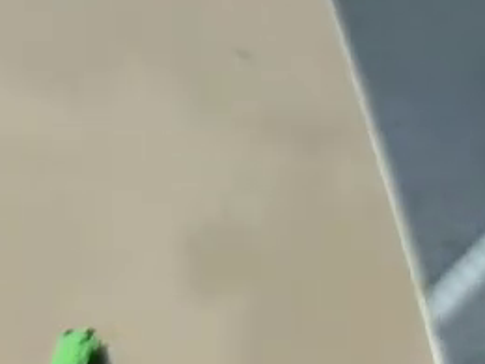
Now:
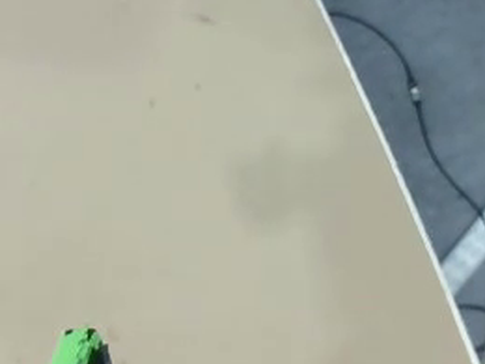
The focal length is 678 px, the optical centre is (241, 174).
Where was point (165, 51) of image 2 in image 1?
[208, 82]
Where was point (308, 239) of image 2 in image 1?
[313, 264]
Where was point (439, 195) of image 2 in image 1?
hidden
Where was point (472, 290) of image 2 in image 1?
hidden
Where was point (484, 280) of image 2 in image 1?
hidden
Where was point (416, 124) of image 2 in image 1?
hidden
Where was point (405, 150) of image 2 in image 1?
hidden
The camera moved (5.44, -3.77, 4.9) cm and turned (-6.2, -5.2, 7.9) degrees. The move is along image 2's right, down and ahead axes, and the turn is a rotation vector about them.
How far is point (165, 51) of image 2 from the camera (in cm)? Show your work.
Match in image 1: (208, 82)
Lens distortion: small
Corrected for the turn = (208, 82) rotated by (6.2, 5.2, -7.9) degrees = (252, 7)
Parallax in x = 252 − 165 = 87 px
Pixels from centre = 252 − 241 = 11 px
Depth = (focal length × move right − pixels from centre × move ahead) / parallax = (678 × 5.44 − 11 × 4.9) / 87 = (3688.32 − 53.9) / 87 = 3634.42 / 87 = 41.8 cm
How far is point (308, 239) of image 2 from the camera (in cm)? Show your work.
Match in image 1: (313, 264)
Lens distortion: small
Corrected for the turn = (313, 264) rotated by (6.2, 5.2, -7.9) degrees = (382, 176)
Parallax in x = 382 − 308 = 74 px
Pixels from centre = 382 − 241 = 141 px
Depth = (focal length × move right − pixels from centre × move ahead) / parallax = (678 × 5.44 − 141 × 4.9) / 74 = (3688.32 − 690.9) / 74 = 2997.42 / 74 = 40.5 cm
